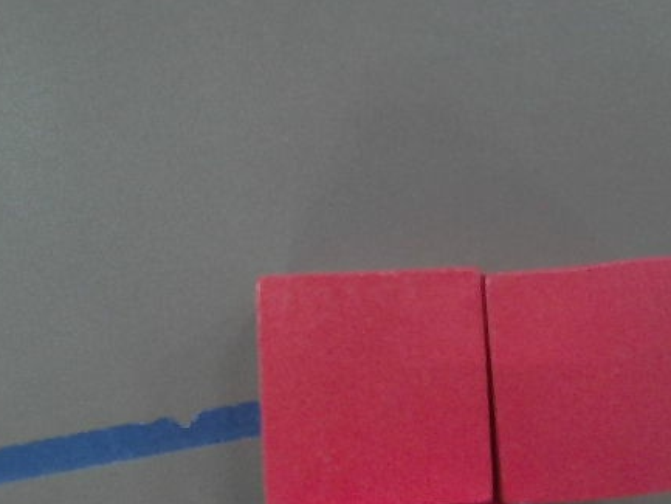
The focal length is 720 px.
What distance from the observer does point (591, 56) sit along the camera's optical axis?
0.206 m

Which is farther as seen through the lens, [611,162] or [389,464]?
[611,162]

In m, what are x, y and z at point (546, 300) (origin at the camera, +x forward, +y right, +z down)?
(0.155, 0.046, 0.010)

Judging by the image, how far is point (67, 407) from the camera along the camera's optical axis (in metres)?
0.205

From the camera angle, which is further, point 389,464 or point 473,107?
point 473,107

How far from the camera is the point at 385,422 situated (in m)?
0.155

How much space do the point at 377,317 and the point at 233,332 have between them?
0.206 feet

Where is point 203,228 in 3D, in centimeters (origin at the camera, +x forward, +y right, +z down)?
(20.6, -3.7, -0.7)

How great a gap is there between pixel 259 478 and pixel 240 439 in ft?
0.039

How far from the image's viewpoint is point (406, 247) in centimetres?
20.5

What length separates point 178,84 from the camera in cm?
20.7

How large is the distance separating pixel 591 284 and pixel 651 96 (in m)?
0.081

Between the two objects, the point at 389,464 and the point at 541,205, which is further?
the point at 541,205

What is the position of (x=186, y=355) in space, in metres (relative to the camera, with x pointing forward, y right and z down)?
(0.205, -0.042, 0.029)

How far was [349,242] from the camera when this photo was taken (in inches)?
8.09

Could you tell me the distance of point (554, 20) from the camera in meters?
0.206

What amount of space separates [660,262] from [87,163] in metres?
0.153

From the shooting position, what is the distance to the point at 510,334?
0.155 meters

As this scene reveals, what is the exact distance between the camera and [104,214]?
20.6 centimetres

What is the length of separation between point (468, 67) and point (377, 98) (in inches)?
1.10

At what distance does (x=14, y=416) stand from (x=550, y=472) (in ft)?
0.476
